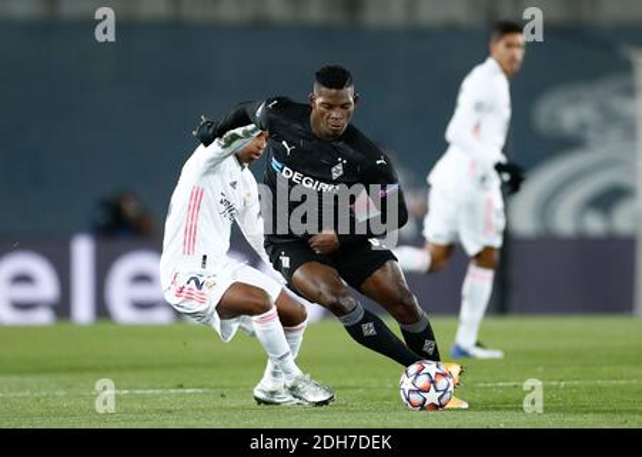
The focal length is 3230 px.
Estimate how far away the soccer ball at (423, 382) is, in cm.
1868.7
